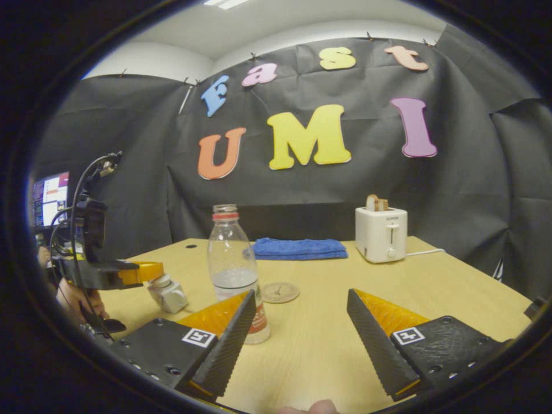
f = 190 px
Query: Pixel (x=169, y=127) and pixel (x=294, y=99): which is further from the camera?
Result: The more distant is pixel (x=169, y=127).
Query: Pixel (x=398, y=221) — depth?
Result: That's 39.9 cm.
Query: Check whether the distance from the camera to pixel (x=253, y=343) is below 30 cm. True or false?
Result: True
Query: How far is pixel (x=169, y=127) located from pixel (x=253, y=343)?
Result: My estimate is 135.1 cm.
Query: How far is pixel (x=229, y=169) from me, looking through this camera?
Result: Roughly 88.7 cm from the viewpoint.
Query: How far is pixel (x=339, y=245) to pixel (x=229, y=169)?
Result: It's about 63.6 cm.
Query: how far between pixel (x=299, y=250) and pixel (x=398, y=221)
Result: approx 31.3 cm
Query: How far does pixel (x=339, y=245) lie from the point of view of this shot?
Result: The depth is 57.8 cm.
